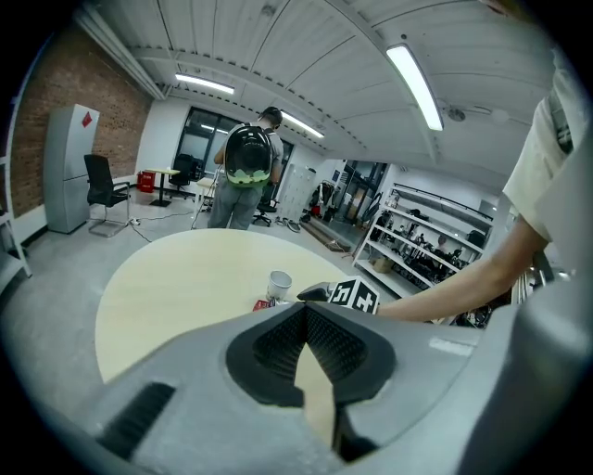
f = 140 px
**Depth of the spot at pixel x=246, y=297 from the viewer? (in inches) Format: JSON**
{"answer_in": 15.3}

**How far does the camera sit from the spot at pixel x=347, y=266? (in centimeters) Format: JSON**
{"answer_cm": 289.5}

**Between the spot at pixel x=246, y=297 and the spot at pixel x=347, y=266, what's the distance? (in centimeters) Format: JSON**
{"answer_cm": 279.5}

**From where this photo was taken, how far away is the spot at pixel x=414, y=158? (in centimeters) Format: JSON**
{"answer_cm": 250.4}

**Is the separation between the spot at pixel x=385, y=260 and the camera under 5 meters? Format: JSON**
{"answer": true}

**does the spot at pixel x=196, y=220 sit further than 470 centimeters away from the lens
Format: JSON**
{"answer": false}

